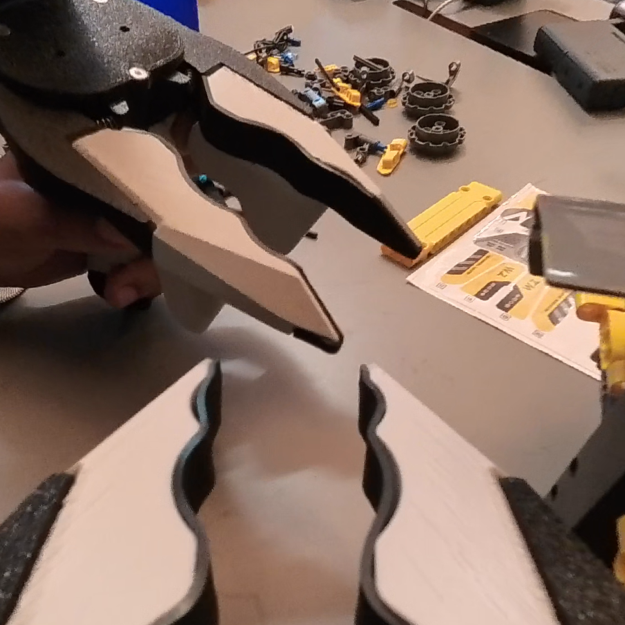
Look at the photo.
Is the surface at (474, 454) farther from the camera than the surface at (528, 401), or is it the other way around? surface at (528, 401)
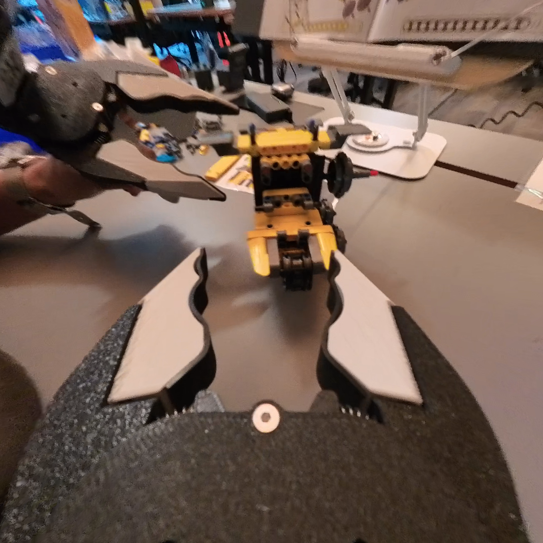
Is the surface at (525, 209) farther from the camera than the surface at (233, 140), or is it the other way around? surface at (525, 209)
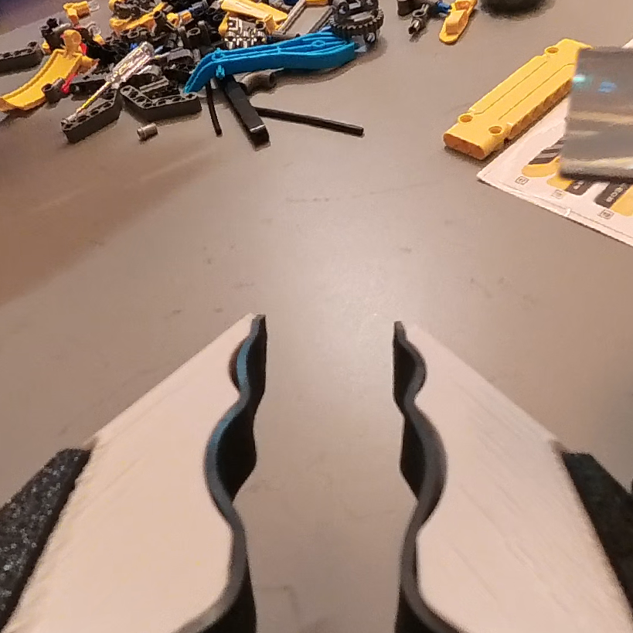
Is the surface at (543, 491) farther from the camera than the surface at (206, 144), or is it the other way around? surface at (206, 144)
